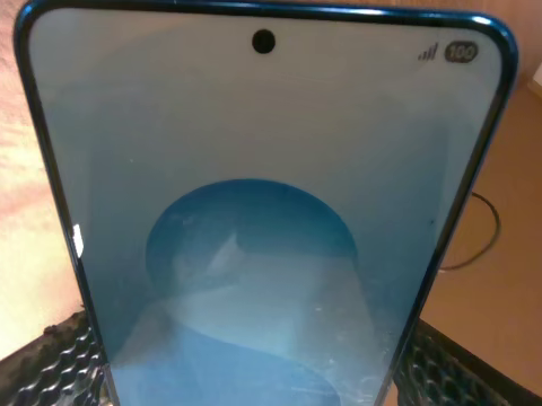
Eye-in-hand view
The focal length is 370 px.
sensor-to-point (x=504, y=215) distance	79 centimeters
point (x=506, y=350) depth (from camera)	77 centimeters
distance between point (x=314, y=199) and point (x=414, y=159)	2 centimeters
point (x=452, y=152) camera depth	6 centimeters
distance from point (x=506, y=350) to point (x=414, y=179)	90 centimeters
